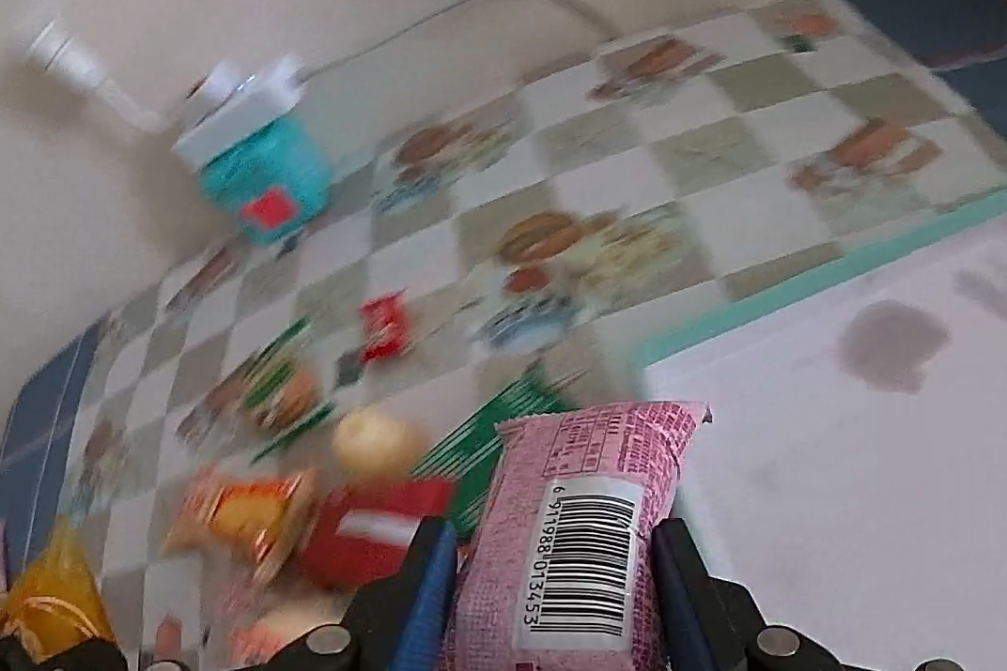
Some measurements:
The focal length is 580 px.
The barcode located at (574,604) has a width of 0.02 metres.
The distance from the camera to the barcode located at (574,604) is 0.10 metres.
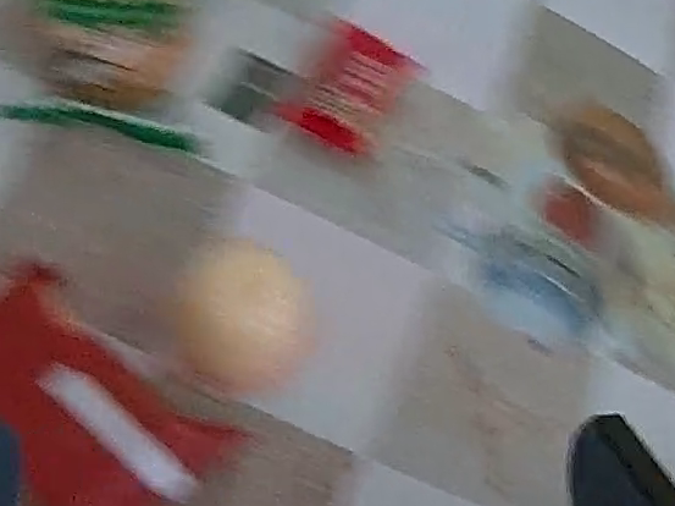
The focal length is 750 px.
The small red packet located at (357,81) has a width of 0.03 metres.
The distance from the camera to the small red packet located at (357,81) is 0.23 metres.
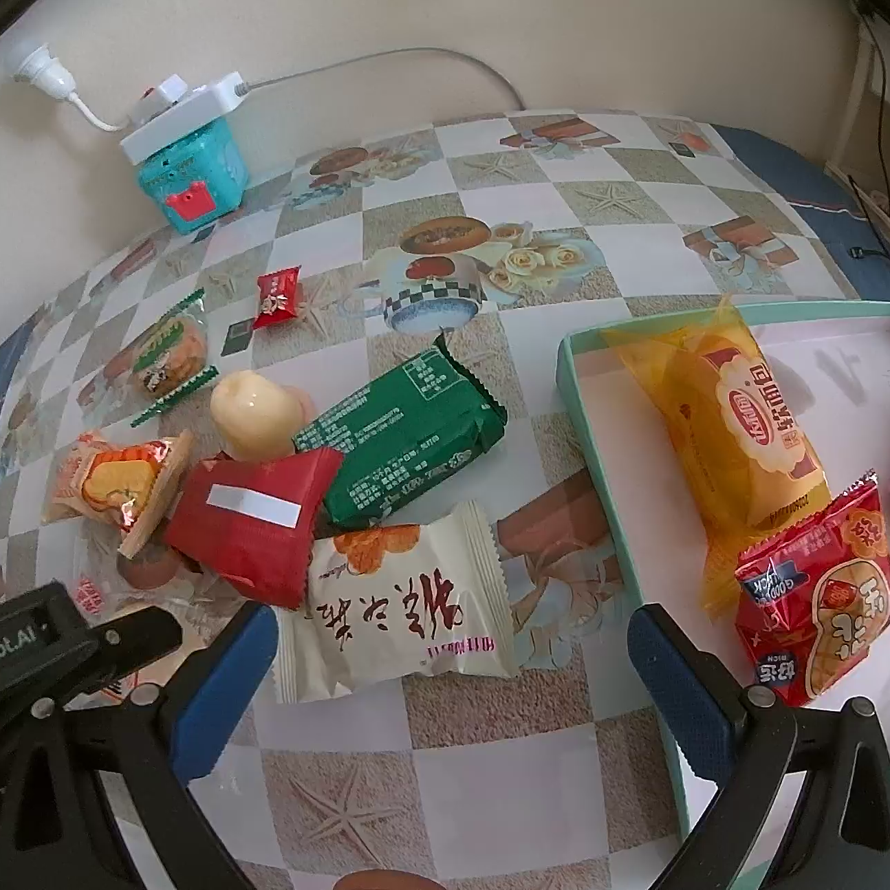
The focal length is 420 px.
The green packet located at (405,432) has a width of 0.06 metres.
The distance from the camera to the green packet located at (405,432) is 0.15 metres.
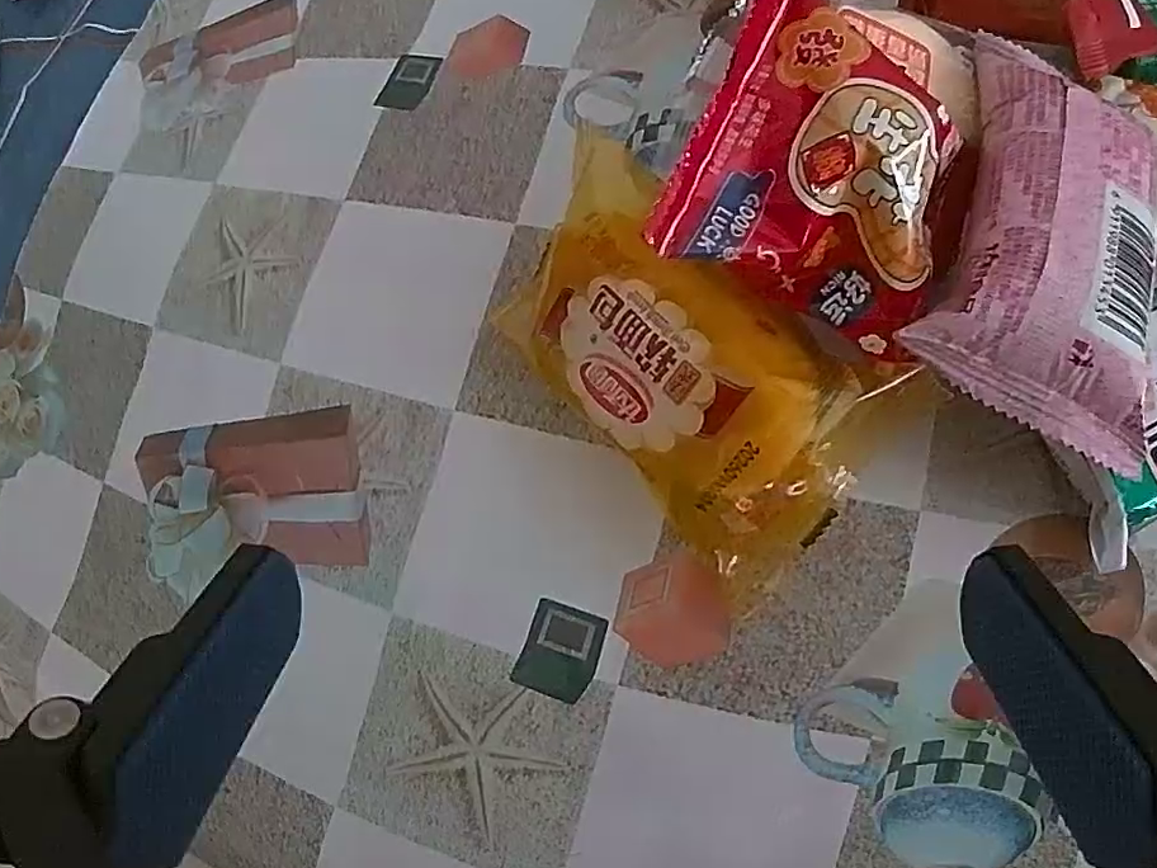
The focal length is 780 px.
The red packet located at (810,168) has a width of 0.05 metres.
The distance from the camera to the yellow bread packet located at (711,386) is 0.16 metres.
